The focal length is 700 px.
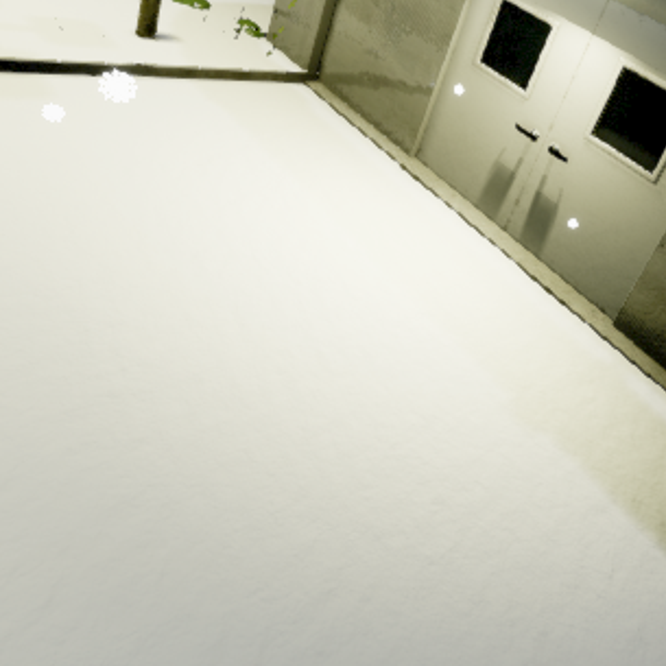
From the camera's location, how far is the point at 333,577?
373 centimetres

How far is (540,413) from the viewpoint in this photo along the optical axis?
16.3ft

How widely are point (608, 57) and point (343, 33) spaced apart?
3679mm

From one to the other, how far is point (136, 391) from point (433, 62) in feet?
15.4

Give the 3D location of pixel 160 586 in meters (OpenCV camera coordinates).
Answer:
(-0.72, 1.07, 3.52)

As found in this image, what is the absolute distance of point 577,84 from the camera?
228 inches

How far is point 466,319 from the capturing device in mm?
5621

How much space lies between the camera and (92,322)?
463 centimetres

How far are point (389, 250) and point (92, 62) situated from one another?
12.8 ft

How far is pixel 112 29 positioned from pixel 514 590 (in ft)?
23.3

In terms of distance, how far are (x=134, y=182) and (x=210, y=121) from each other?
1.56 metres

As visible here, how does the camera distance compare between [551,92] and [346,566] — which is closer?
[346,566]

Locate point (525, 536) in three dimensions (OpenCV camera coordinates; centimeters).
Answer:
(112, 114, 414)

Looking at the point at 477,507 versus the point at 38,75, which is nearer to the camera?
the point at 477,507

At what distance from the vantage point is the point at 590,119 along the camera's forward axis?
578 cm

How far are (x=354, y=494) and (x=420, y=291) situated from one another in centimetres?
214

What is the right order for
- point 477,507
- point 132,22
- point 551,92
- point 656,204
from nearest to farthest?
point 477,507 → point 656,204 → point 551,92 → point 132,22

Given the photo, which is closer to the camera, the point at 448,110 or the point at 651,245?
the point at 651,245

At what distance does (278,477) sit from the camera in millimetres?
4089

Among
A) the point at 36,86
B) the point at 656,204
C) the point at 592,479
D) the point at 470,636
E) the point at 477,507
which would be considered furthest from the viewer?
the point at 36,86

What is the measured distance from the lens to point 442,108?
7196 mm

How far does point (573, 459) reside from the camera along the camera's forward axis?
4704mm

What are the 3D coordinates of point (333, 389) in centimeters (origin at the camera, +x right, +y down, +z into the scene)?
(3, 33, 469)
